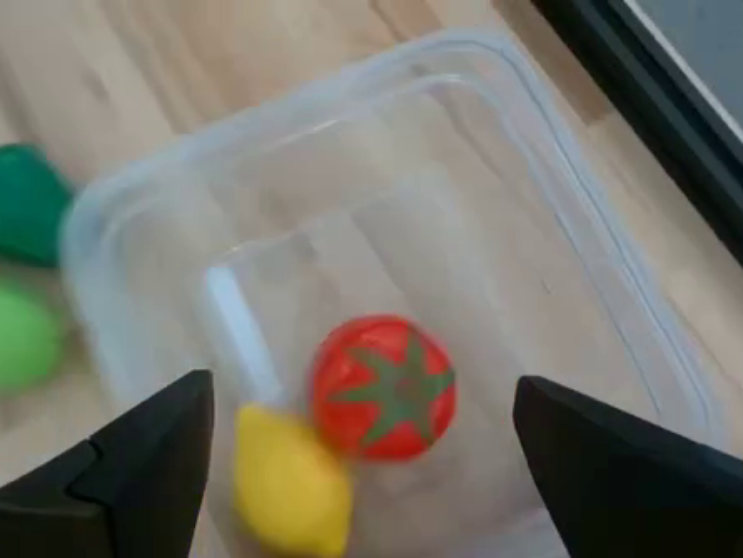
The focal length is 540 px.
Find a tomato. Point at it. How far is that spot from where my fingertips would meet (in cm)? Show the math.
Where the fingertips would meet: at (362, 398), depth ≈ 10.9 cm
Tomato: at (383, 375), depth ≈ 18.5 cm
Forward = object depth - fingertip depth = 18.5 - 10.9 = 7.6 cm
Right of the fingertips ≈ 1.4 cm
Down from the fingertips ≈ 0.5 cm
Straight-line distance = sqrt(forward^2 + right^2 + down^2) = sqrt(7.6^2 + 1.4^2 + 0.5^2) = 7.7 cm
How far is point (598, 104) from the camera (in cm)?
25.0
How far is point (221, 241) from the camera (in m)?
0.249
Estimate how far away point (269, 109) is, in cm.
18.8
